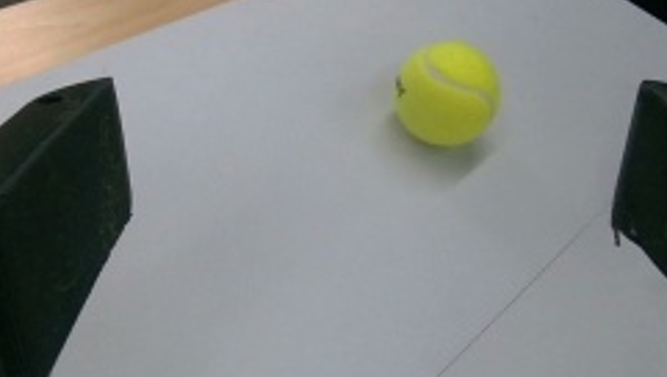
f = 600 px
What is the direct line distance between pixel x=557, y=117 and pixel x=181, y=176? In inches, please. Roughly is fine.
about 11 inches
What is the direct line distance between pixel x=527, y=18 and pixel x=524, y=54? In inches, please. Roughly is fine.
about 2 inches
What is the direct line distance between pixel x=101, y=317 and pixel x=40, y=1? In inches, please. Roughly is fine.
about 12 inches
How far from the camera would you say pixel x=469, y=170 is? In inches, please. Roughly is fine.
about 15 inches
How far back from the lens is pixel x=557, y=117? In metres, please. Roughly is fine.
about 0.44 metres
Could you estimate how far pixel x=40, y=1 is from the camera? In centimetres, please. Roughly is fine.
about 46 centimetres
